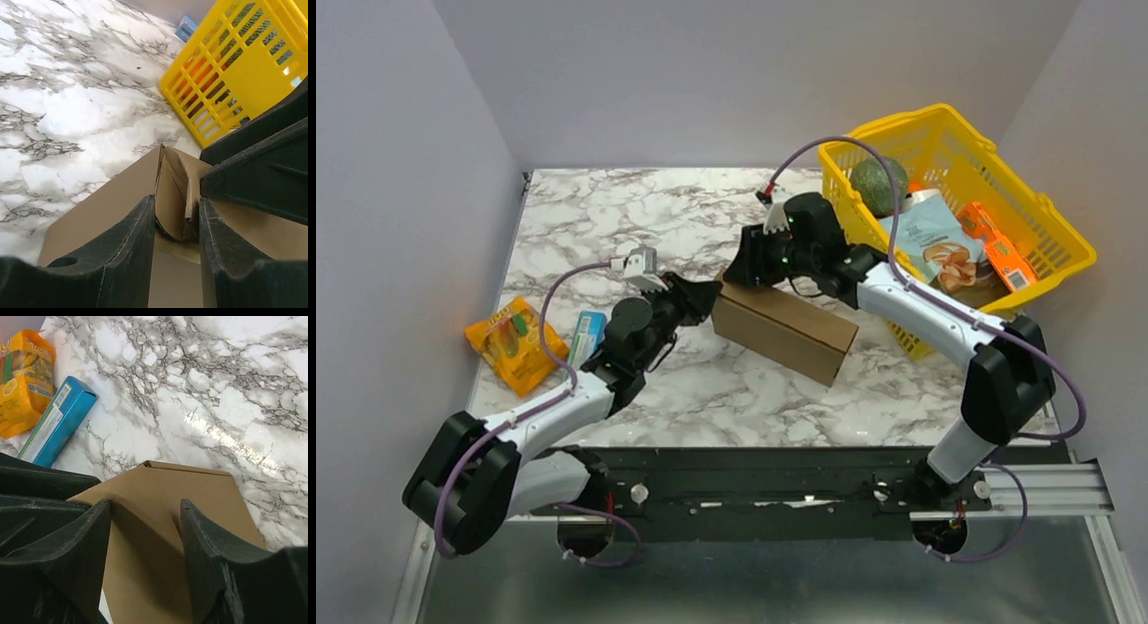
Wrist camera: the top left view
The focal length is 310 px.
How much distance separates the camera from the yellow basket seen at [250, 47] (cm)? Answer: 39.2 cm, roughly.
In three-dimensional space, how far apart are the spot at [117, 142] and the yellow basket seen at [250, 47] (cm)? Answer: Close to 21.3 cm.
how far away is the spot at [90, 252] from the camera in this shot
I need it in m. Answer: I'd say 0.084 m.
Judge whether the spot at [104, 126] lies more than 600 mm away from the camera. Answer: no
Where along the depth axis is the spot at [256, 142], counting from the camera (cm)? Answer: 18.7 cm or so.
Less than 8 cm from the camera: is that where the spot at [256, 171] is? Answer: no
